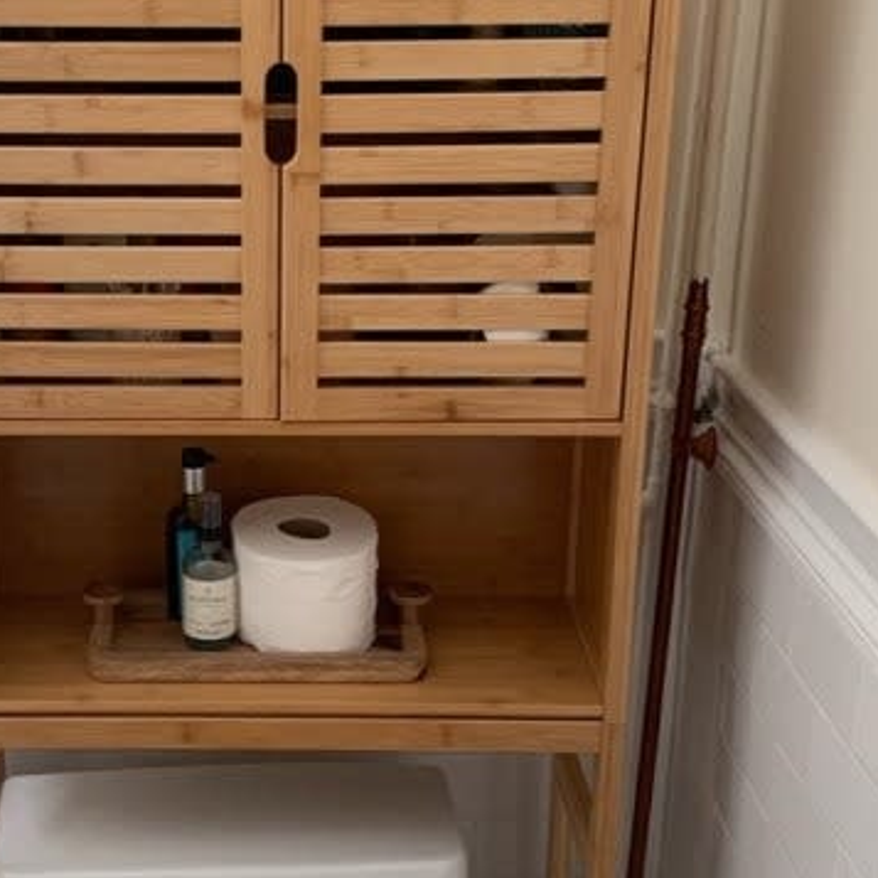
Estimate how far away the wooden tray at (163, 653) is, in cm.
135.4
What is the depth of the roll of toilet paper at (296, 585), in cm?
136.2
